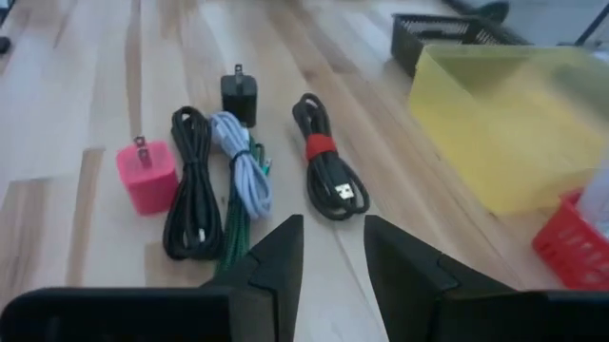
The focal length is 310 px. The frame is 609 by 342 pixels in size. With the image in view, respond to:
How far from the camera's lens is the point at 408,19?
0.425 m

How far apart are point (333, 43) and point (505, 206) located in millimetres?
314

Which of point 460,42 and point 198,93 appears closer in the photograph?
point 198,93

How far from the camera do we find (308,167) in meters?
0.265

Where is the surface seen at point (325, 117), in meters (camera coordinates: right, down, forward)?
(0.019, -0.052, 0.291)

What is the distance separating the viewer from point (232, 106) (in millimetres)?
278

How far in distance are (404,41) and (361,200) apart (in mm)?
253

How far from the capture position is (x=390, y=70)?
419 mm

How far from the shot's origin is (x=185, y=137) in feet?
0.825

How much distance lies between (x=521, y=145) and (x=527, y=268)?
0.167 metres

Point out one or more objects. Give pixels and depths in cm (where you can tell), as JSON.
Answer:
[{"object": "yellow bin", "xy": [503, 123]}, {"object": "pink charger block", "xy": [146, 176], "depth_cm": 19.9}, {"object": "black charger", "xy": [239, 95], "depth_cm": 27.0}, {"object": "coiled black cable", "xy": [190, 185]}, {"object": "pale cable", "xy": [238, 156]}, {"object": "red band", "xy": [320, 145]}]

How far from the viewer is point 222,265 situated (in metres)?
0.195

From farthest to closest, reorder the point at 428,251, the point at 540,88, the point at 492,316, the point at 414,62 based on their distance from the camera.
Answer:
1. the point at 540,88
2. the point at 414,62
3. the point at 428,251
4. the point at 492,316

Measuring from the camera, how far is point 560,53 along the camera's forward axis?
1.303ft

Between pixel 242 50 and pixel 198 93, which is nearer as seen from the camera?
pixel 198 93

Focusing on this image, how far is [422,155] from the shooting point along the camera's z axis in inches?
12.35

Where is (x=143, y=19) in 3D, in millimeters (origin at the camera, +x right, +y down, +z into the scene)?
(-218, -206, 411)

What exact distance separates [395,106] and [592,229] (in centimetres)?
21.4
